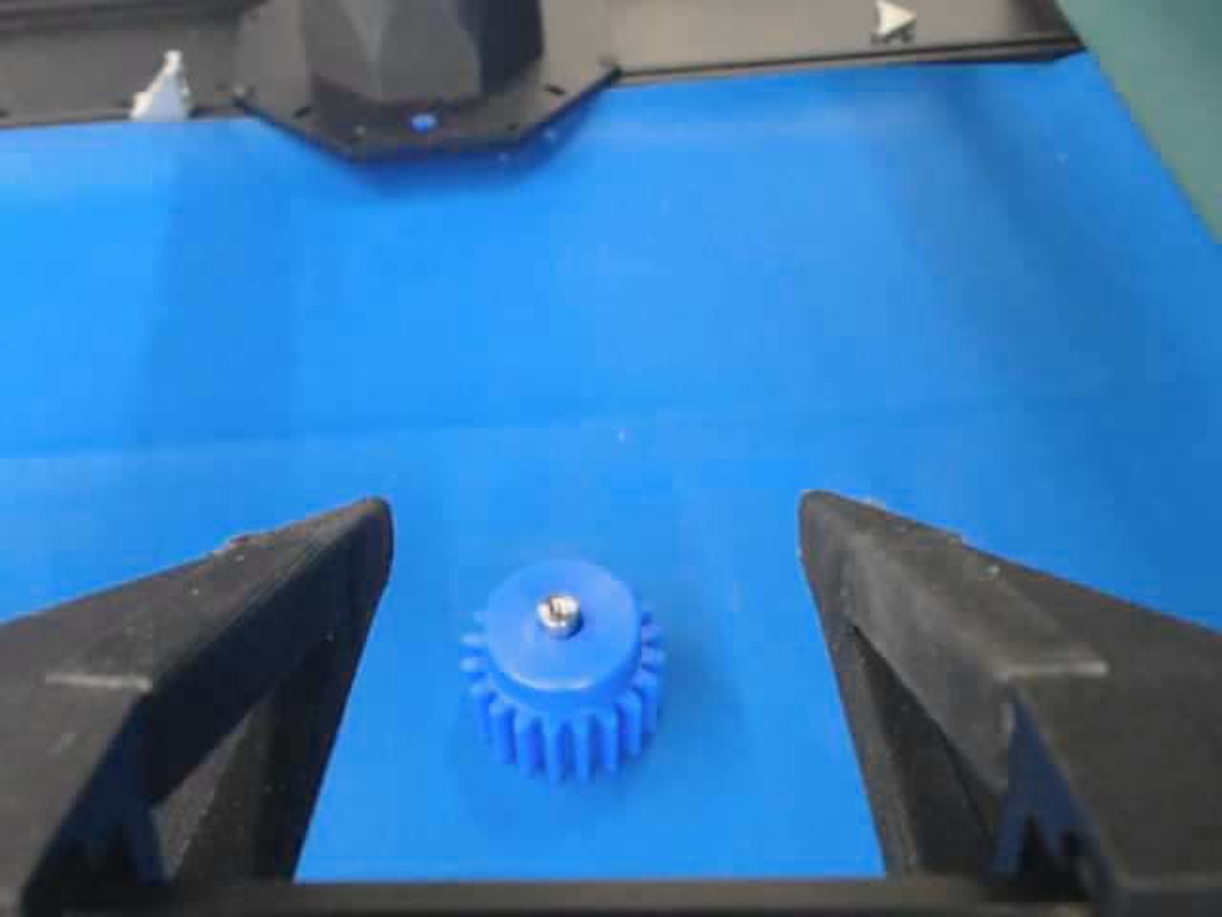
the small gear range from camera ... 371 mm
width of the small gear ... 61 mm
